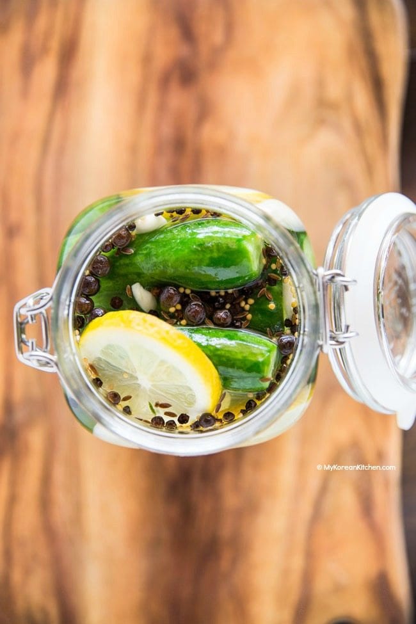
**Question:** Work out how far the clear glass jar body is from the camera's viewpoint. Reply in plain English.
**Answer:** I'd estimate 32.0 cm.

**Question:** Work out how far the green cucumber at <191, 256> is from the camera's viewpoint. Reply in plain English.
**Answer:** I'd estimate 32.3 cm.

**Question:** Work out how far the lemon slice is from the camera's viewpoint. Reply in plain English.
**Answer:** I'd estimate 32.0 cm.

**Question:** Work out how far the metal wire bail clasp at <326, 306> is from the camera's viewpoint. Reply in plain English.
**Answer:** I'd estimate 33.8 cm.

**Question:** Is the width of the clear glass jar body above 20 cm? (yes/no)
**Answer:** no

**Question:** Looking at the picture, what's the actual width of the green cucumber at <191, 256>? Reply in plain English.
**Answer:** I'd estimate 2.7 cm.

